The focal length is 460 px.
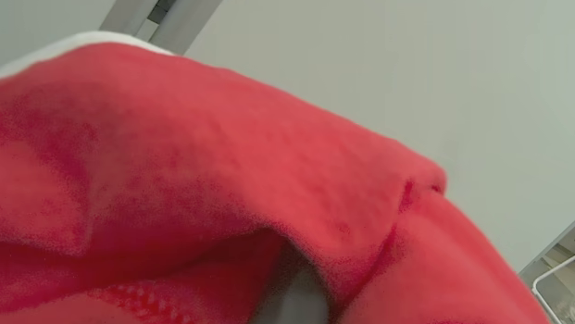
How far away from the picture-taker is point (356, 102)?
0.638 metres

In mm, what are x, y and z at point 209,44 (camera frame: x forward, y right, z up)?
(531, -89, 135)

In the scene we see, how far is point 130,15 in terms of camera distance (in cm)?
48.9

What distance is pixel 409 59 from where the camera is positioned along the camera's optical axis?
616mm

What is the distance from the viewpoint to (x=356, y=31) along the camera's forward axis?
56.8cm

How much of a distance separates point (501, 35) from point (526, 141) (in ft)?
0.845

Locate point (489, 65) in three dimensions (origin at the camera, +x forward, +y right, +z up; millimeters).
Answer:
(662, 308, 147)

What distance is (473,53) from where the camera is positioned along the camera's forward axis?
64.0 centimetres

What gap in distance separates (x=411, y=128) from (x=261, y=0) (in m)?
0.319

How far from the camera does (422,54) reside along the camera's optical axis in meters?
0.618

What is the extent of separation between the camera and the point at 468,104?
2.303 ft

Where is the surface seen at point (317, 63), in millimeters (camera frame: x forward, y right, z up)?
(582, 38, 126)

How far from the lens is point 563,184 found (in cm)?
93.5

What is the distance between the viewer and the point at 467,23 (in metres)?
0.605
